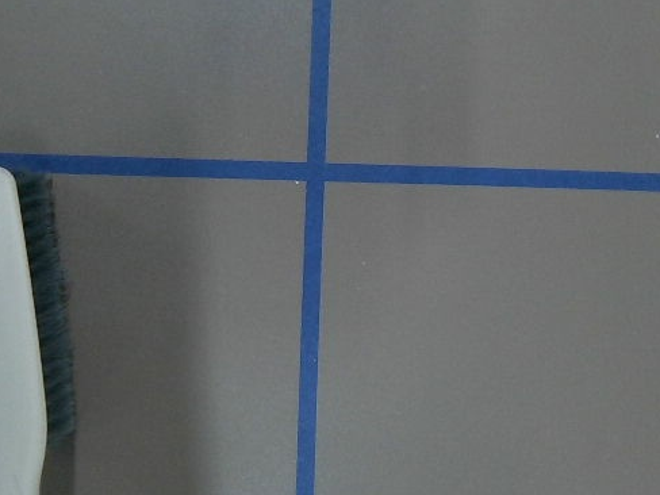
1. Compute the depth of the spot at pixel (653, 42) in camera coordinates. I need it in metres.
~0.352 metres
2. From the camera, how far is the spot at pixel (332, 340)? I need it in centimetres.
~34.1 centimetres
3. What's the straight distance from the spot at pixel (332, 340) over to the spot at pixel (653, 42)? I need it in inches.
~9.4 inches
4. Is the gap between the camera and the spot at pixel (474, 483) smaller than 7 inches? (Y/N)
N
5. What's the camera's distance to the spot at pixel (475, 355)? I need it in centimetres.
~34.7 centimetres
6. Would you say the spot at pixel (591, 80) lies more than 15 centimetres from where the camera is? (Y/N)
Y
